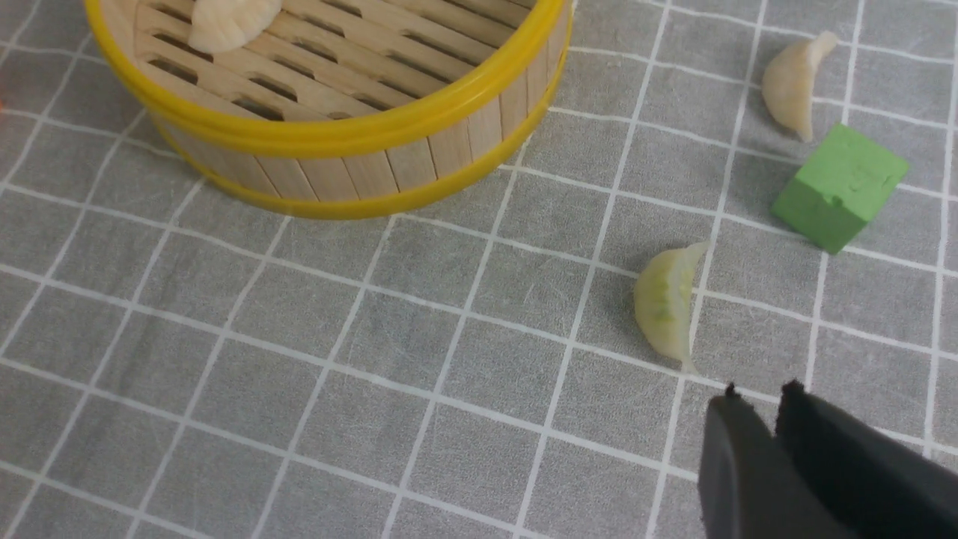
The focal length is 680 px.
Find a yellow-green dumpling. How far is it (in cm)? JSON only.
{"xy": [666, 302], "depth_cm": 28.0}
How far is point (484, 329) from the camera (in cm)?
30.2
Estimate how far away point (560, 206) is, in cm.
32.5
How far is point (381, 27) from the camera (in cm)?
34.7
